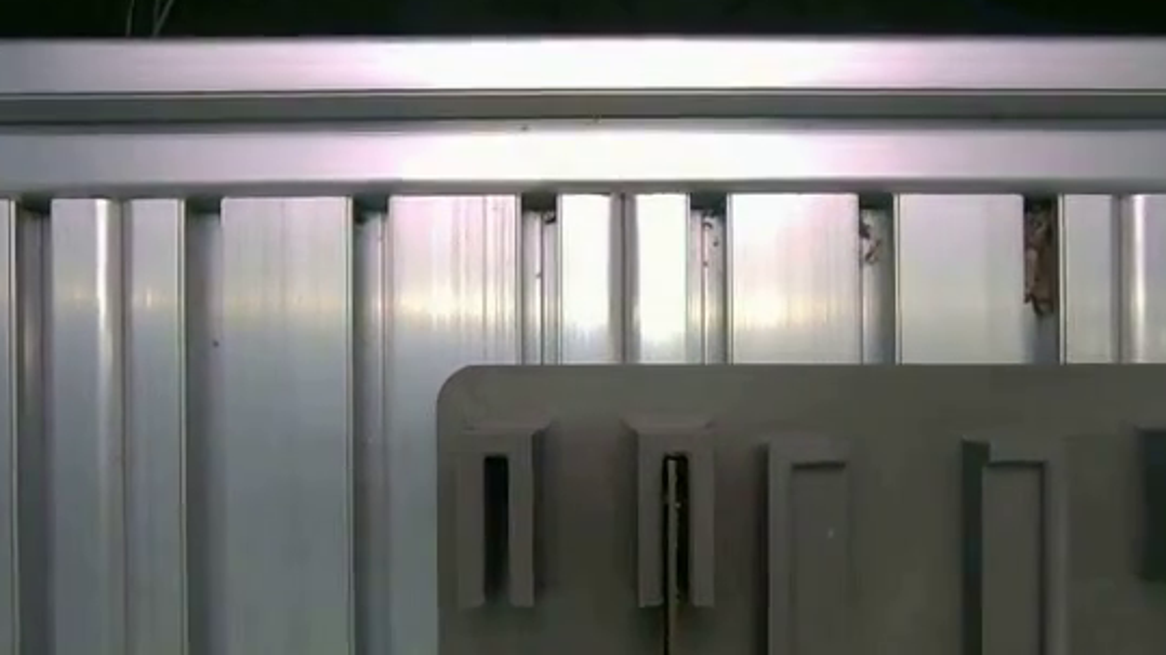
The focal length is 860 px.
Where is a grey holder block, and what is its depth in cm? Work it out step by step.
Position in the image: (1011, 474)
Edge pixels: (965, 575), (1067, 572)
Apparent size = sqrt((1067 - 965)**2 + (575 - 572)**2) = 102 px
True size ~ 2.1 cm
Depth = focal length * true size / apparent size = 860 * 2.1 / 102 = 17.7 cm
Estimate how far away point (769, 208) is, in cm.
20.2
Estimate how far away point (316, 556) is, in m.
0.201
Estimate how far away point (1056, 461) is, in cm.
18.4
